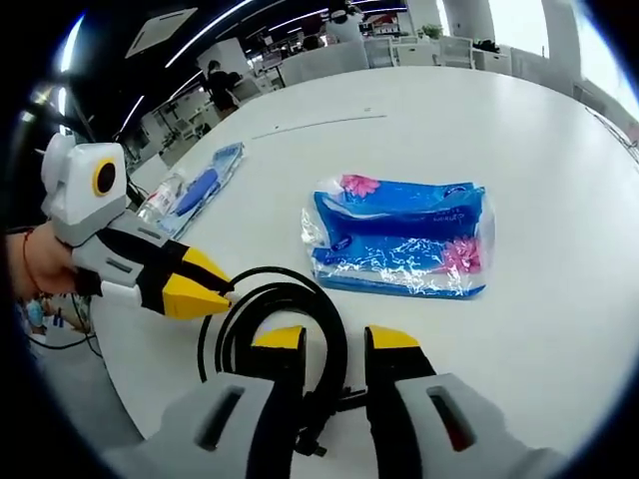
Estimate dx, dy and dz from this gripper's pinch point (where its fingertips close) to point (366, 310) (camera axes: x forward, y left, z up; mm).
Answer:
(5, -13, 3)

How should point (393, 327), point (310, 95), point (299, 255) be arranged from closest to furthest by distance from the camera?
point (393, 327) < point (299, 255) < point (310, 95)

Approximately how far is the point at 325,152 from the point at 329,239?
163 millimetres

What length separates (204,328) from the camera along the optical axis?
0.500ft

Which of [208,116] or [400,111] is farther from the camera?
[208,116]

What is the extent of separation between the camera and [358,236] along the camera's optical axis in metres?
0.156

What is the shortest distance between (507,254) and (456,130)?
8.07 inches

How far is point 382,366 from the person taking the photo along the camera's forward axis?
0.068 metres

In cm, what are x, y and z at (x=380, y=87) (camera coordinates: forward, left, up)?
(43.6, -13.0, 37.3)

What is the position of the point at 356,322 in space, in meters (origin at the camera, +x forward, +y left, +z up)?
(0.129, -0.018, -0.060)

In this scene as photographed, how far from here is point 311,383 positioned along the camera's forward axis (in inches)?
4.33

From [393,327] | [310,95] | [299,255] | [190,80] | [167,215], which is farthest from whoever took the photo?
[190,80]

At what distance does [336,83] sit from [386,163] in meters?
0.561

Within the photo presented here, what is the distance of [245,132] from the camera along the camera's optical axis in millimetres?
480

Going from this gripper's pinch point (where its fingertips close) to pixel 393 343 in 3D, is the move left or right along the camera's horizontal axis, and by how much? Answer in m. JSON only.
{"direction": "right", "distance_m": 0.017}

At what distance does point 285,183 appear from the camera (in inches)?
9.99

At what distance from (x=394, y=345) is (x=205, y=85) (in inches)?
145.19

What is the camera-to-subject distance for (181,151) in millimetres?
3631

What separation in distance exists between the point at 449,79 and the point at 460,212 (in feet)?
1.909

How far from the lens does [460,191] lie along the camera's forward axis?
0.160 m

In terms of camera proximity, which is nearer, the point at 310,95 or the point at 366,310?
the point at 366,310

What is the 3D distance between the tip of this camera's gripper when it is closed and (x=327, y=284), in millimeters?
31

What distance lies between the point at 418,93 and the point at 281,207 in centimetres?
39.7

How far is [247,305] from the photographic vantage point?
159 mm

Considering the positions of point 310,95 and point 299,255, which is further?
point 310,95

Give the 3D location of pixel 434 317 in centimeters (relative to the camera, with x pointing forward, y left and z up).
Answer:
(11.5, -6.7, -5.5)

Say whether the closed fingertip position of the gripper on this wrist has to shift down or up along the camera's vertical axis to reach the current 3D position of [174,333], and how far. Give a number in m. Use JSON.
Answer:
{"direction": "down", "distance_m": 0.052}
